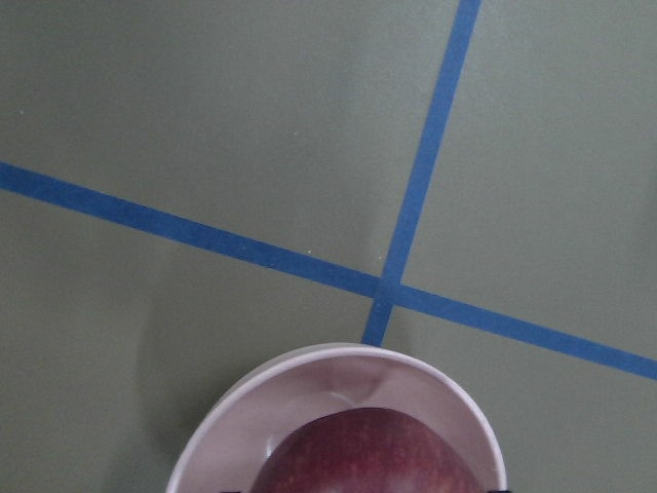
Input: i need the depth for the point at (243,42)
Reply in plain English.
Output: Roughly 19.8 cm from the viewpoint.
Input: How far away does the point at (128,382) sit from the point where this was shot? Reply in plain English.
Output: Maybe 19.9 cm.
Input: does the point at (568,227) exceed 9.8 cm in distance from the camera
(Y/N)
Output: Y.
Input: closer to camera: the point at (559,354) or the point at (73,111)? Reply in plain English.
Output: The closer one is the point at (73,111).
